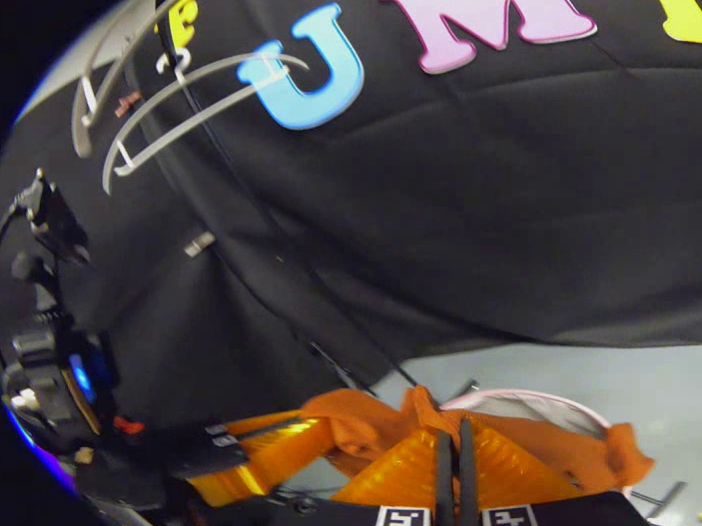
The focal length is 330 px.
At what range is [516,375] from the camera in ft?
3.229

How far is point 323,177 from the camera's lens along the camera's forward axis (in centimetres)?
75.3

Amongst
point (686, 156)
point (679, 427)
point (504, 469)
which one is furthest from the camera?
point (679, 427)

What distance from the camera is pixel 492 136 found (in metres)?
0.518

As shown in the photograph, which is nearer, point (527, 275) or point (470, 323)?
point (527, 275)

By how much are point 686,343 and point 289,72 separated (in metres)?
1.496

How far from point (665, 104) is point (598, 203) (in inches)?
11.63

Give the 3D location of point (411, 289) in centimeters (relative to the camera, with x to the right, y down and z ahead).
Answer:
(17.6, 8.9, 91.4)

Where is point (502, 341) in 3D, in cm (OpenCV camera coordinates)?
(55.6, 34.1, 106.2)

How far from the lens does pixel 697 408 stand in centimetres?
43.1

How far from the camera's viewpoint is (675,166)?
35.5cm

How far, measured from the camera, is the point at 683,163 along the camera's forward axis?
339 mm

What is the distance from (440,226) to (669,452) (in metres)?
1.063

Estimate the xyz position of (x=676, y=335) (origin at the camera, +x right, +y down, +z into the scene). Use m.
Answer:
(1.034, 0.273, 0.605)

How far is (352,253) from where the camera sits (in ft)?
2.960

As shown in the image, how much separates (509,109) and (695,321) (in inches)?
37.38

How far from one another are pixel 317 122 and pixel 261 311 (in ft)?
2.585

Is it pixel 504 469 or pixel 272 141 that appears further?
pixel 272 141

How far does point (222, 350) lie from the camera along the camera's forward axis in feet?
3.485

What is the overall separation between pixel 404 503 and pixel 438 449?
0.117 ft

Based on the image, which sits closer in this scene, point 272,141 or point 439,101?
point 439,101

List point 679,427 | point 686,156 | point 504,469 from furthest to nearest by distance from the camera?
point 679,427 → point 686,156 → point 504,469

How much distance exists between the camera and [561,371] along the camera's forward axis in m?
0.882
